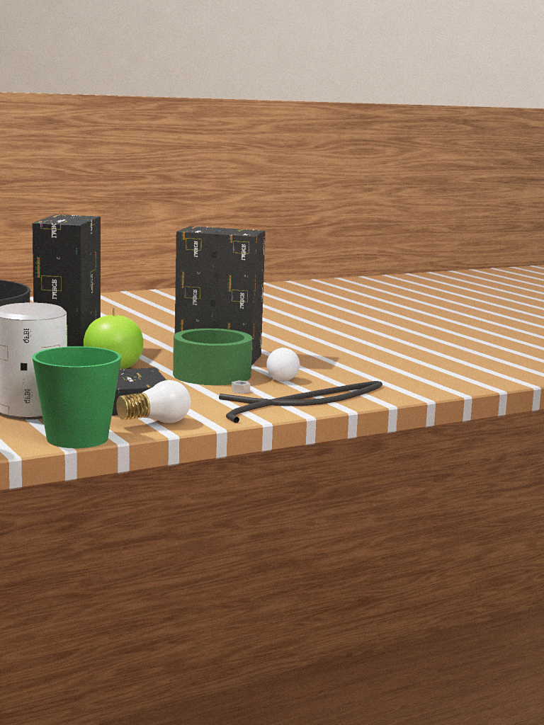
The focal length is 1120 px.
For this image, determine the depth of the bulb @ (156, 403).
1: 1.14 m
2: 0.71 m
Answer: 1
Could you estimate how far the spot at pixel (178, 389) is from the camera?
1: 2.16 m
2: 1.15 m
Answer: 2
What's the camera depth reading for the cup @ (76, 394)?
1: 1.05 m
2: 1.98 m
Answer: 1
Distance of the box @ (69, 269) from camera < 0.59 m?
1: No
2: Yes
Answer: 1
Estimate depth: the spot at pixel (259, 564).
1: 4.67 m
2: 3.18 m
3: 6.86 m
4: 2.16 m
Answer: 4
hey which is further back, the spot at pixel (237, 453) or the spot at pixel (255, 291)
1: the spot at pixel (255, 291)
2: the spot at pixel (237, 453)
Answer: 1
